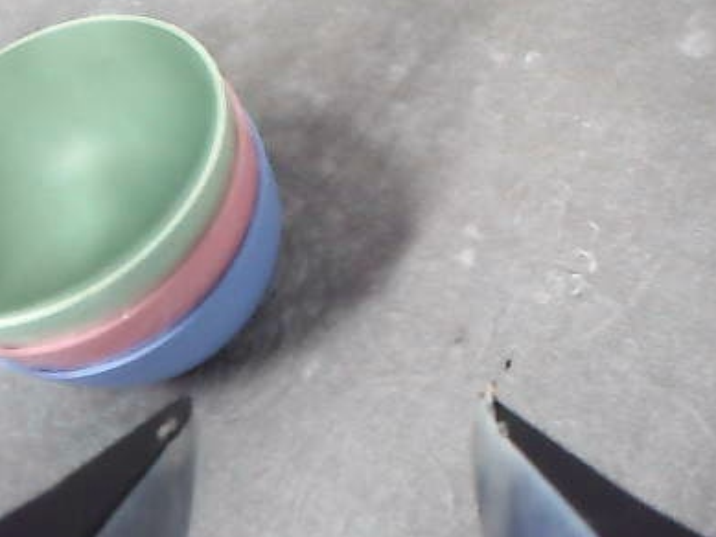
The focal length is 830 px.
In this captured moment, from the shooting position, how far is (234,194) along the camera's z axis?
303 millimetres

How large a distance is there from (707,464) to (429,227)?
0.497ft

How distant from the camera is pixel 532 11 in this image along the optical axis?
433 millimetres

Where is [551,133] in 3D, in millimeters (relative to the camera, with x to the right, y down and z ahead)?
(91, -64, 393)

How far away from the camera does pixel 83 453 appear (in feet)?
1.229

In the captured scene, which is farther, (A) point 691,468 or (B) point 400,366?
(B) point 400,366

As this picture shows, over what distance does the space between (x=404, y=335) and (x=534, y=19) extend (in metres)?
0.186

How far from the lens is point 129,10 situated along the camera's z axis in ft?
1.704

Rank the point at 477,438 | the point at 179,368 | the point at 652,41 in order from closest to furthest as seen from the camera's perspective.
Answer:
the point at 477,438 → the point at 179,368 → the point at 652,41

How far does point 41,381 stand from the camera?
1.309 feet

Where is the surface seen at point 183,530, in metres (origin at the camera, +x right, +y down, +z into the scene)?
(-0.024, 0.037, 0.116)

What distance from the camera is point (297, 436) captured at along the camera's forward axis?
351 millimetres

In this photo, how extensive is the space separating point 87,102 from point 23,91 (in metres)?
0.027

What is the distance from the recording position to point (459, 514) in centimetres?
32.1

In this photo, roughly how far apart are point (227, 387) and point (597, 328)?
161 millimetres

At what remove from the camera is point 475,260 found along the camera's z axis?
371 millimetres

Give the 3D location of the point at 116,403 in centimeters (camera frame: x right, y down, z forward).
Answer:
(-11.2, 6.3, 38.2)

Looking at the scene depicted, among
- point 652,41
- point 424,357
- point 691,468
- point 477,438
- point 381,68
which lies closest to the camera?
point 477,438

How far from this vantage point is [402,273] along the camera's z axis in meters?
0.377

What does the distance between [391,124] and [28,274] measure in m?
0.189

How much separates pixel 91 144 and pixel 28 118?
1.18 inches

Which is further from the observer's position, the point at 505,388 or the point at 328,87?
the point at 328,87
